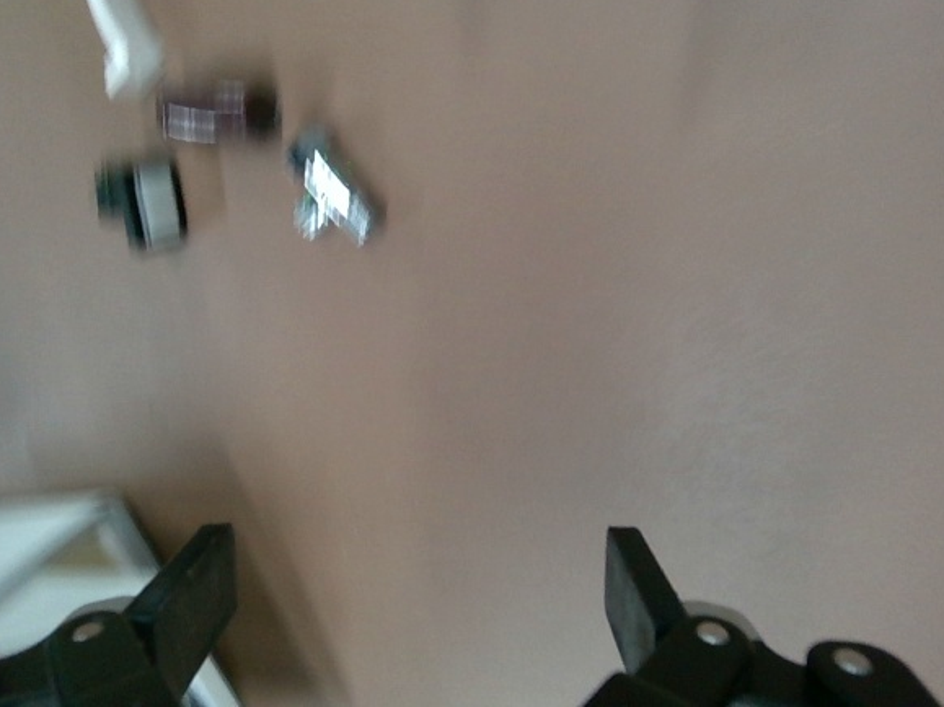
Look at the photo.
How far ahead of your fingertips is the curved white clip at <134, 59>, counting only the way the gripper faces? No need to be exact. The curved white clip at <134, 59>: 0.19 m.
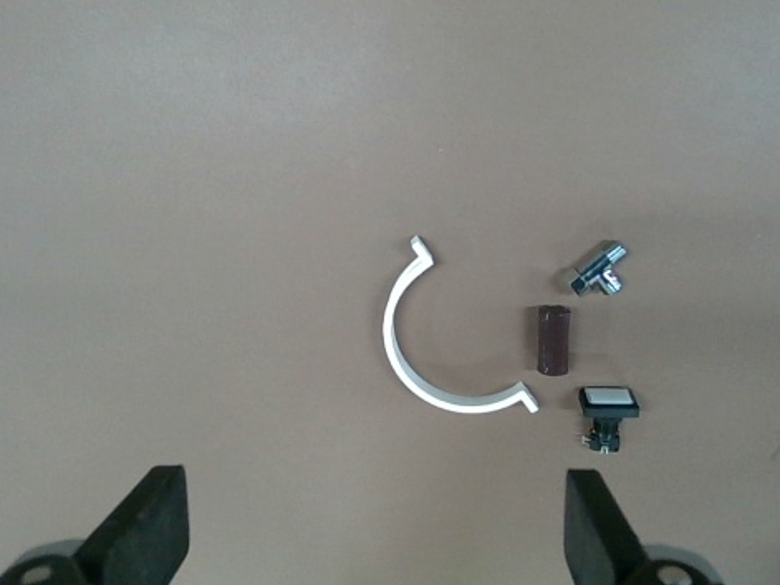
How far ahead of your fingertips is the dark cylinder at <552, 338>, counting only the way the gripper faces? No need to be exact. The dark cylinder at <552, 338>: 0.42 m.
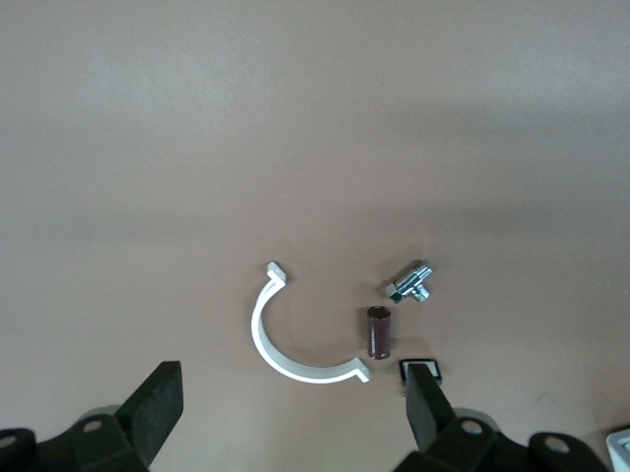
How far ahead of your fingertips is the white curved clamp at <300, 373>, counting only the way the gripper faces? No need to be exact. The white curved clamp at <300, 373>: 0.33 m.
